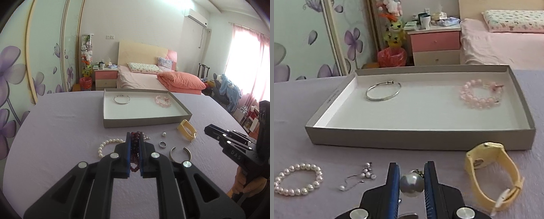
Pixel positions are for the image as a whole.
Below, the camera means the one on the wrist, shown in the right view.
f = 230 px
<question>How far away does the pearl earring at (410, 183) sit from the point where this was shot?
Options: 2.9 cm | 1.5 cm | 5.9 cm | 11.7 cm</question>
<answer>11.7 cm</answer>
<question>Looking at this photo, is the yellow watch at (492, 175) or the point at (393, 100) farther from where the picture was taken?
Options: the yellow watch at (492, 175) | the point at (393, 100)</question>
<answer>the point at (393, 100)</answer>
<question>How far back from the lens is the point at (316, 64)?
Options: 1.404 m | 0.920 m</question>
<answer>1.404 m</answer>
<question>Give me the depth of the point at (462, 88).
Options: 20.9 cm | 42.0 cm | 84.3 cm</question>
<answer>42.0 cm</answer>
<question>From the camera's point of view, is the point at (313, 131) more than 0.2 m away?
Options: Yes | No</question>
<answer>Yes</answer>
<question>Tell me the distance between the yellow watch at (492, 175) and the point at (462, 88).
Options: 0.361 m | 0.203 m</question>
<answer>0.203 m</answer>
